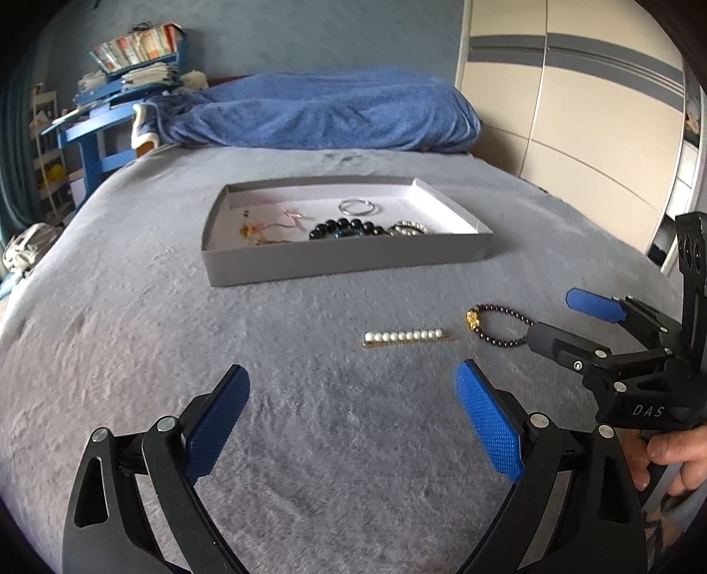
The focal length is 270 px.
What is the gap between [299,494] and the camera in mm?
100

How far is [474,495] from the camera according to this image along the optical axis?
100 mm

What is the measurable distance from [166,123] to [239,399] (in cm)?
106.2

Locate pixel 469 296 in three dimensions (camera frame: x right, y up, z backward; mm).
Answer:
(107, -4, -235)

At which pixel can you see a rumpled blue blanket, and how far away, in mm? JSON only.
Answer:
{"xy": [318, 110], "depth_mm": 825}

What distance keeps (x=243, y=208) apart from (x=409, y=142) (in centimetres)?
79.9

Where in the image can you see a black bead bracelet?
(347, 229)

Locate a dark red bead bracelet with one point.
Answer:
(473, 319)

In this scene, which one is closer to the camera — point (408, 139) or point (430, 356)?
point (430, 356)

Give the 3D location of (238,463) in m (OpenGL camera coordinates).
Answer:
(-0.058, -0.086, -0.108)

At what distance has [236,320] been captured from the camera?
0.186 metres

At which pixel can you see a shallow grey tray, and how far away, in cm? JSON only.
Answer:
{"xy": [344, 265], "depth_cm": 23.6}

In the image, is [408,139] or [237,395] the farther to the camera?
[408,139]

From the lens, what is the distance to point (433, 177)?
59.5cm

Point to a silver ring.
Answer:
(355, 207)

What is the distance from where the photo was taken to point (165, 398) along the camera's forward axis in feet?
0.418

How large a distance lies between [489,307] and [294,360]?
0.170 m

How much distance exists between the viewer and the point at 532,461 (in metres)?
0.048

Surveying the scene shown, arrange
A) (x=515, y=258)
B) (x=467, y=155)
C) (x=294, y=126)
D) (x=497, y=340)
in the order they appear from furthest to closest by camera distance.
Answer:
(x=467, y=155), (x=294, y=126), (x=515, y=258), (x=497, y=340)

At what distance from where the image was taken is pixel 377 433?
0.131m

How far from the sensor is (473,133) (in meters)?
0.901

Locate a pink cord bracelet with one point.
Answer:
(283, 218)

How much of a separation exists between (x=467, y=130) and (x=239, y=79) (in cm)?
105.3
